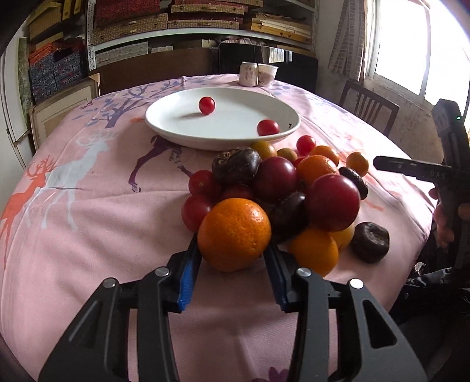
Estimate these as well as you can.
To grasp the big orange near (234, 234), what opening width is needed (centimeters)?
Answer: About 4 cm across.
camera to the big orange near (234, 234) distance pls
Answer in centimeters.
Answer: The camera is 10 cm from the big orange near (234, 234).
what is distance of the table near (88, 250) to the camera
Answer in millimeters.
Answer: 116 mm.
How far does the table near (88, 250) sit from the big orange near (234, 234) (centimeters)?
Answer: They're about 13 cm apart.
